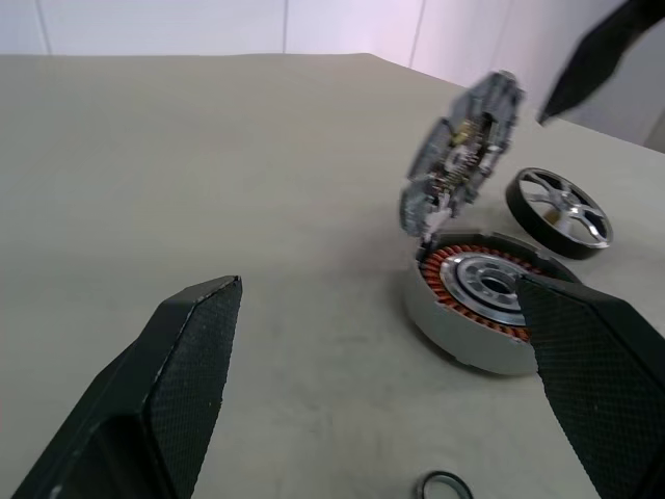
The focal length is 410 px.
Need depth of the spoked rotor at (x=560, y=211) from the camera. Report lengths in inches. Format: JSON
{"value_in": 12.5}

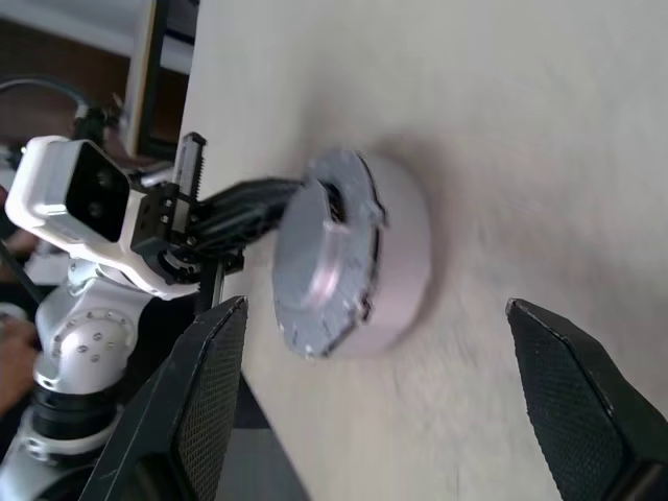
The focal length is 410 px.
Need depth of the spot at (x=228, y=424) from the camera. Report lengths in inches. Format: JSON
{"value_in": 3.2}

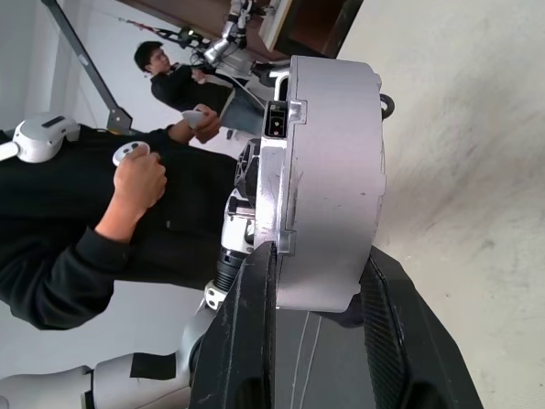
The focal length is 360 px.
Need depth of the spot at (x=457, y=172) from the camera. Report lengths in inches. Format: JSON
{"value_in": 11.5}

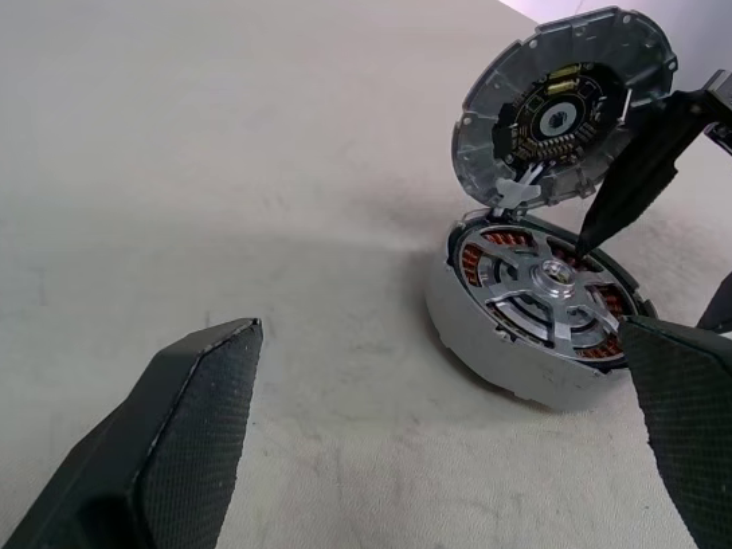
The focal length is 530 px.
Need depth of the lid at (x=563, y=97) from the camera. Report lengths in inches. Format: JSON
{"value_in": 7.4}

